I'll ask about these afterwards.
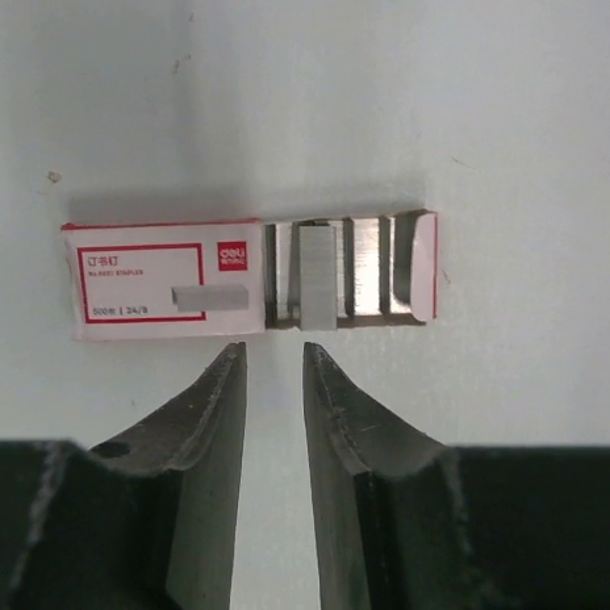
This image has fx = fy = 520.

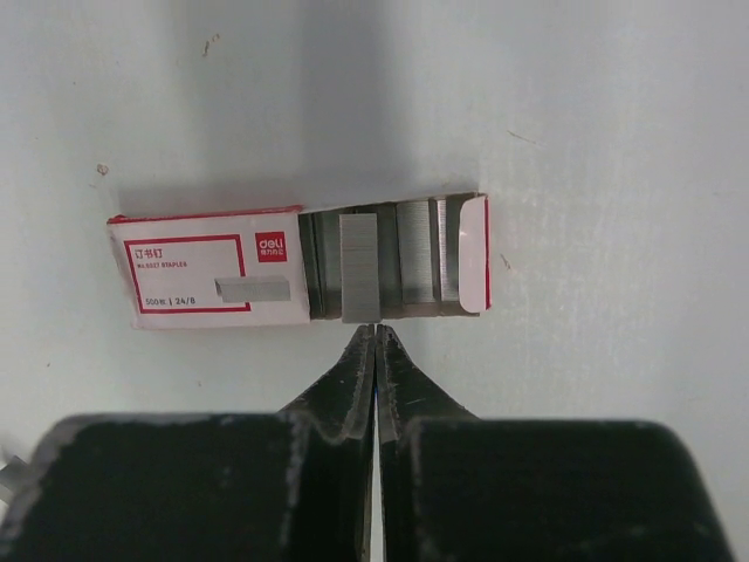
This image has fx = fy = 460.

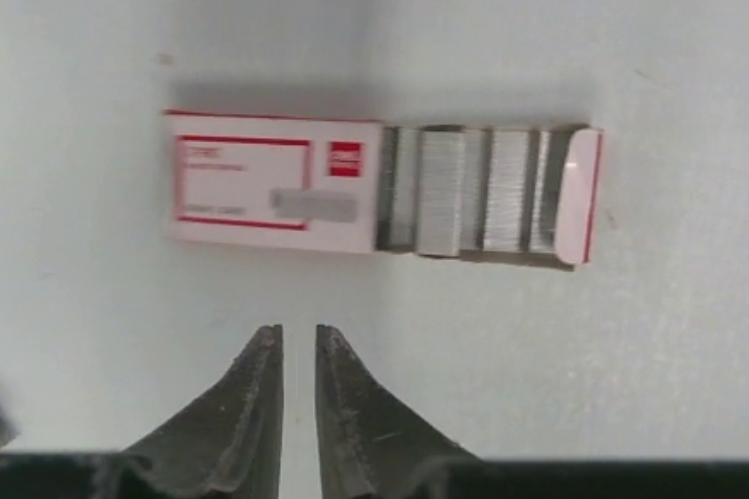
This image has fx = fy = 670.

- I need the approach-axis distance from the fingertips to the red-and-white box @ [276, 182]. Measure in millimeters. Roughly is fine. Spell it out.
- Sixty-four millimetres.
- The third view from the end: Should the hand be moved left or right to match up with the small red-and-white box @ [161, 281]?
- Left.
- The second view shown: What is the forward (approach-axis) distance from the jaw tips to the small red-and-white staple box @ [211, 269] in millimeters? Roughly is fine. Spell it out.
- Twenty millimetres.
